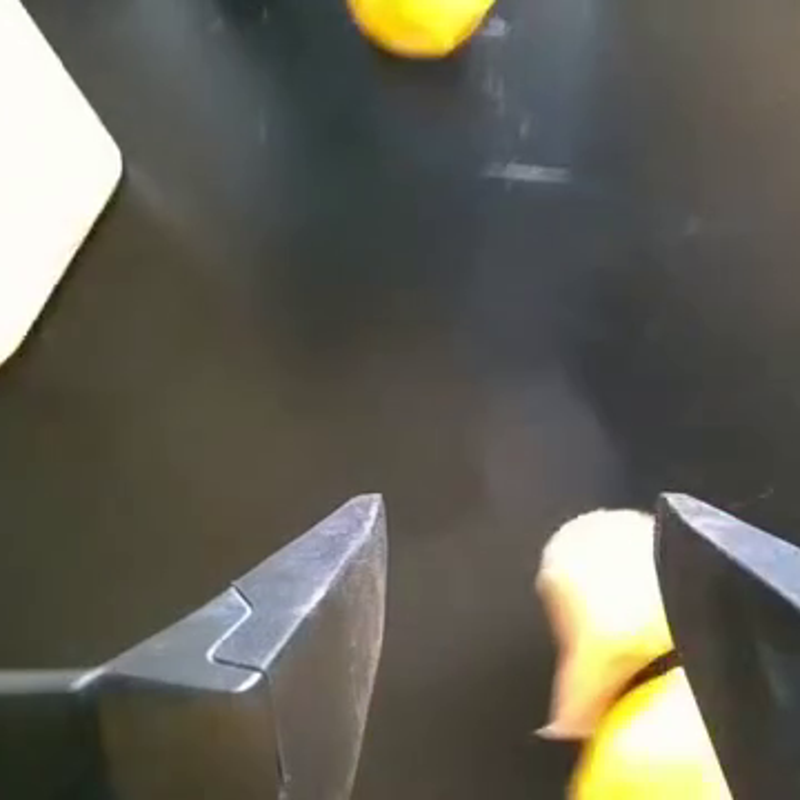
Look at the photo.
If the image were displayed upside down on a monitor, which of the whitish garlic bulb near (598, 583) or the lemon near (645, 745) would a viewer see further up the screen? the lemon
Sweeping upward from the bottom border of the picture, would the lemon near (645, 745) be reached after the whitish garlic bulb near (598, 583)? no
